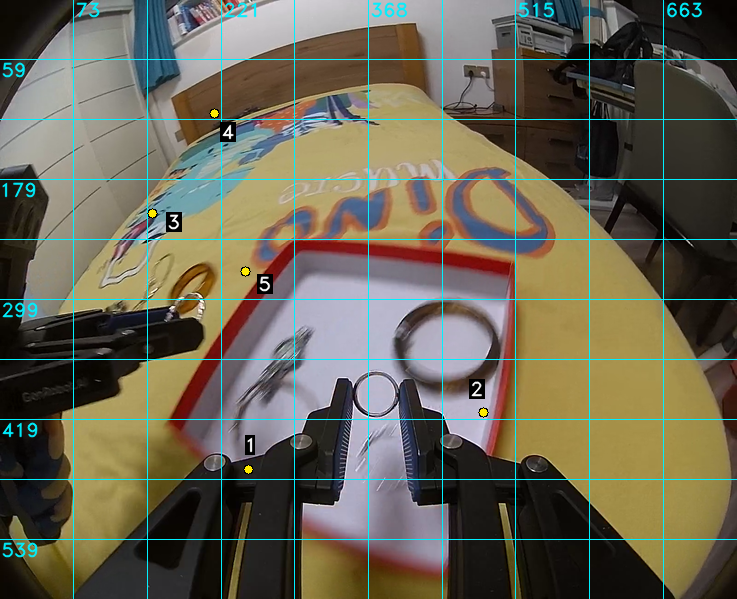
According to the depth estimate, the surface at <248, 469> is 6.5 cm from the camera.
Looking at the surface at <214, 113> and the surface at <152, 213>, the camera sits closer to the surface at <152, 213>.
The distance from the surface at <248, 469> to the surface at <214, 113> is 200.2 cm.
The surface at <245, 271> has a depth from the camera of 30.2 cm.
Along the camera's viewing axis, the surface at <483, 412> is 16.4 cm out.
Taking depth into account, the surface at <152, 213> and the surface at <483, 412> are 95.2 cm apart.
